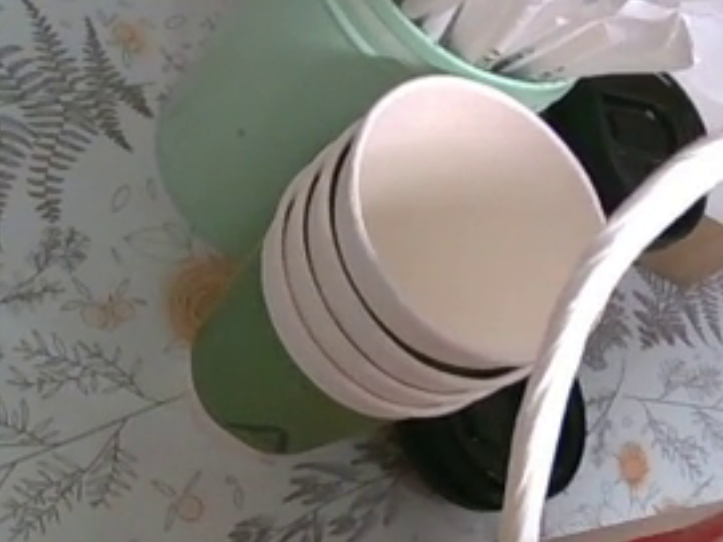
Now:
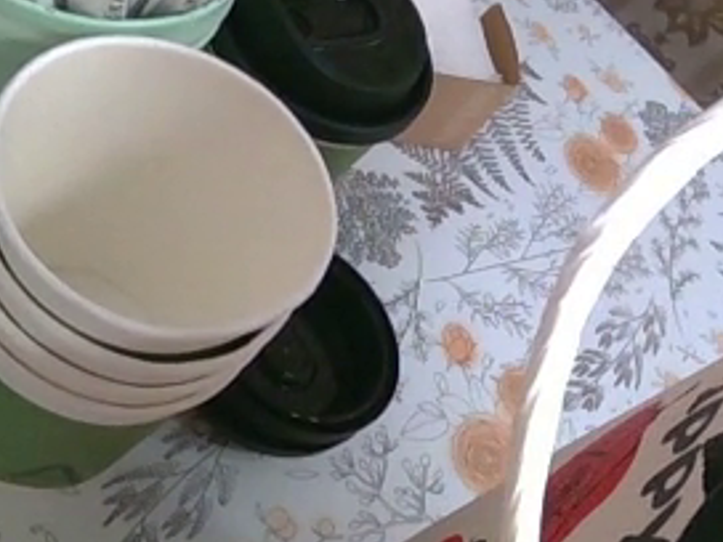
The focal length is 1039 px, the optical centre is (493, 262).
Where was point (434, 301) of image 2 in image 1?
[623, 416]
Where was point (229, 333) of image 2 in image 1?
[488, 359]
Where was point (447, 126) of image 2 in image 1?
[686, 262]
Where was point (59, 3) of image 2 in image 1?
[443, 42]
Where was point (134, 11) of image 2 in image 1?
[497, 67]
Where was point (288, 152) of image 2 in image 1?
[582, 227]
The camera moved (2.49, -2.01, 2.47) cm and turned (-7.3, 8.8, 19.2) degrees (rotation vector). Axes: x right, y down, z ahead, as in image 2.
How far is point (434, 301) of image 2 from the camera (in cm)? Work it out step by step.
Same point in image 1: (623, 416)
Lens distortion: small
Corrected for the turn = (623, 416) rotated by (7.3, -8.8, -19.2) degrees = (486, 260)
Disparity in x = 486 - 434 = 52 px
Pixels from centre = 486 - 493 = -7 px
Depth = (focal length · move right - pixels from centre · move ahead) / disparity = (1039 · 2.49 - (-7) · 2.47) / 52 = (2587.11 - (-17.29)) / 52 = 2604.4 / 52 = 50.1 cm
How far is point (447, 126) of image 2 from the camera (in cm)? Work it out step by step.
Same point in image 1: (686, 262)
Lens distortion: small
Corrected for the turn = (686, 262) rotated by (7.3, -8.8, -19.2) degrees = (496, 95)
Disparity in x = 496 - 447 = 49 px
Pixels from centre = 496 - 493 = 3 px
Depth = (focal length · move right - pixels from centre · move ahead) / disparity = (1039 · 2.49 - 3 · 2.47) / 49 = (2587.11 - 7.41) / 49 = 2579.7 / 49 = 52.6 cm
